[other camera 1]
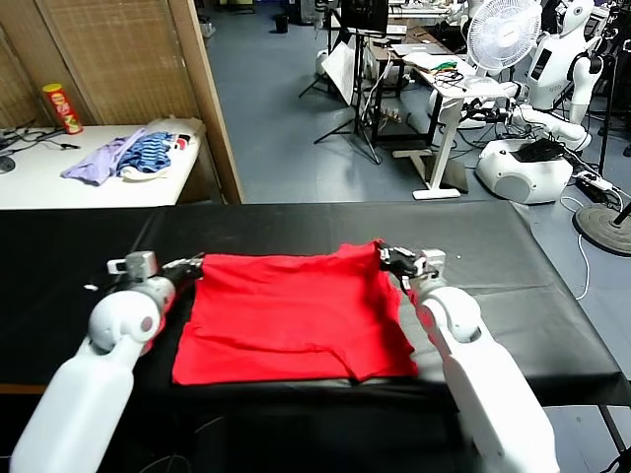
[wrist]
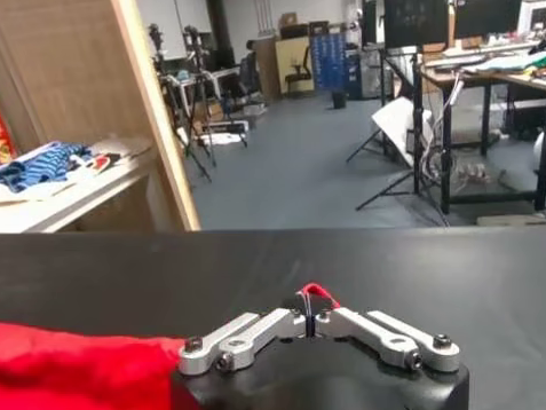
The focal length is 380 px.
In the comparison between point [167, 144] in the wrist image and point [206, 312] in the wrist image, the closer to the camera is point [206, 312] in the wrist image.
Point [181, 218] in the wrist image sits 112 centimetres from the camera.
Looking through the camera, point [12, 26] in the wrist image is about 132 centimetres away.
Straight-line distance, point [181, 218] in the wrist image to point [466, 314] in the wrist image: 91 centimetres.
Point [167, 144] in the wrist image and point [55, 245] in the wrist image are 50 centimetres apart.
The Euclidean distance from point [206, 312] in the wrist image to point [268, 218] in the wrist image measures 217 centimetres.
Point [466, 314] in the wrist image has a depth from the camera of 32 centimetres.
